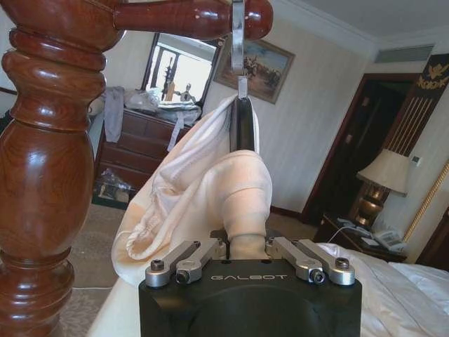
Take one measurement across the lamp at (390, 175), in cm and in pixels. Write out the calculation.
Real size: about 55.7 cm
Edge pixels: (359, 204), (408, 159)
Size in pixels = sqrt((408 - 359)^2 + (204 - 159)^2) = 67 px
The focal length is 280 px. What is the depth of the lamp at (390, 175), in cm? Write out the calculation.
Distance from the camera = focal length * real size / size in pixels = 280 * 55.7 / 67 = 232.8 cm
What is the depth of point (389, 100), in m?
3.300
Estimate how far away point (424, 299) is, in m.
1.487
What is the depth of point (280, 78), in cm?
330.8
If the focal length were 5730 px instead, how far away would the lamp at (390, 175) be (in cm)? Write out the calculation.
Distance from the camera = focal length * real size / size in pixels = 5730 * 55.7 / 67 = 4763.6 cm
